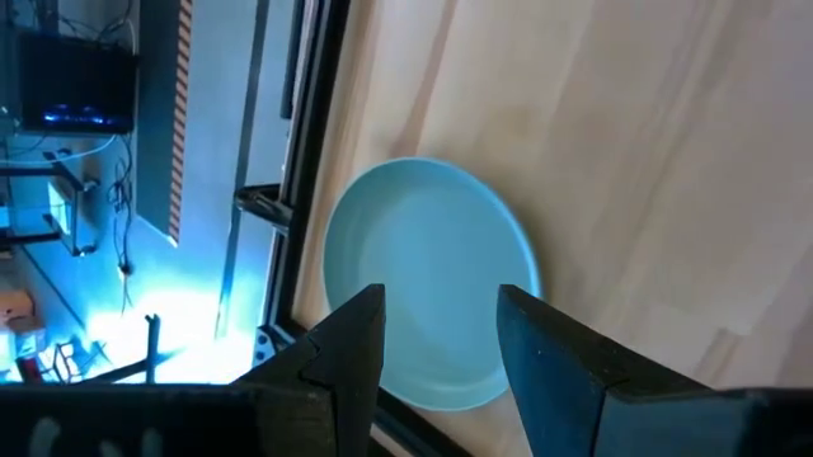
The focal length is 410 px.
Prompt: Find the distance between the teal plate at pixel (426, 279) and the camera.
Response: About 0.315 m

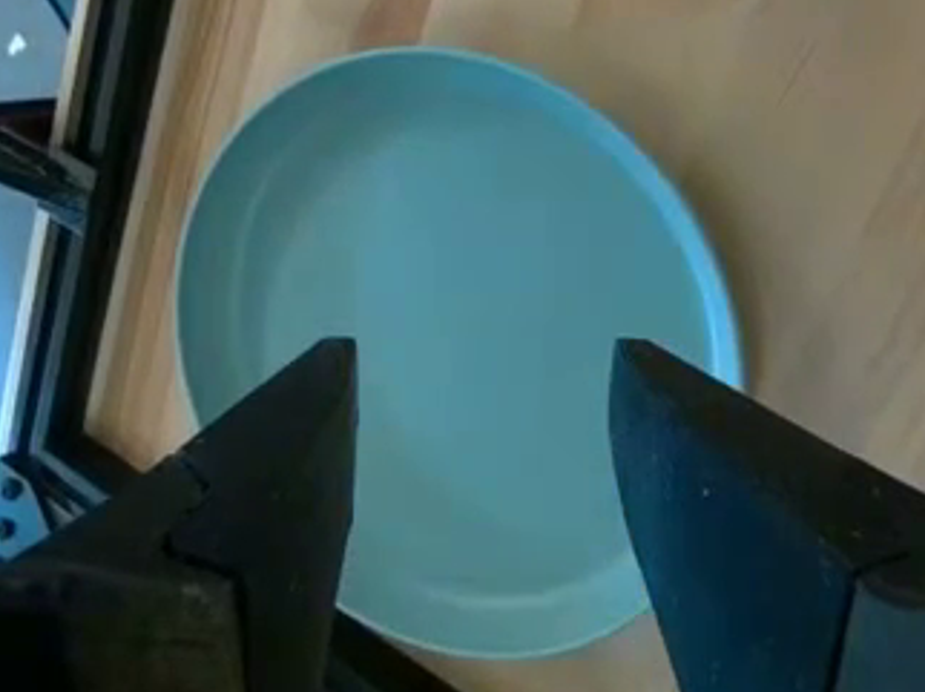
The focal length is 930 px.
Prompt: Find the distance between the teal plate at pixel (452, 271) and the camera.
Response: About 0.289 m

